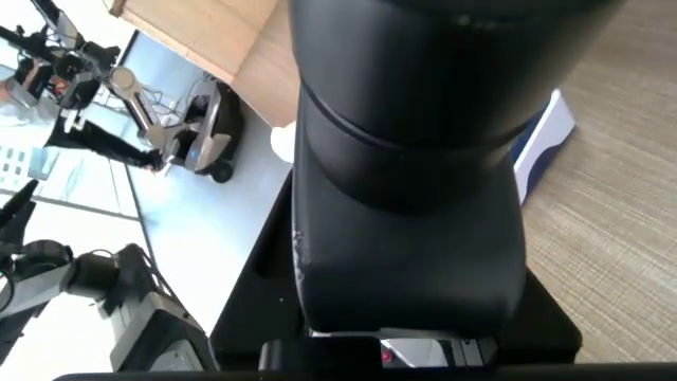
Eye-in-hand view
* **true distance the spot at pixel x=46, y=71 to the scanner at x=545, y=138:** 186 cm.
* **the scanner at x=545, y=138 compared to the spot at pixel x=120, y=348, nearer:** The scanner at x=545, y=138.
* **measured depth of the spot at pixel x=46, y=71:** 143 cm.
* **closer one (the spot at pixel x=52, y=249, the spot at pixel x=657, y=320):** The spot at pixel x=657, y=320.
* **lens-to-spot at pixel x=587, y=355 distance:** 27 cm.
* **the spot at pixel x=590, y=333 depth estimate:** 27 cm.
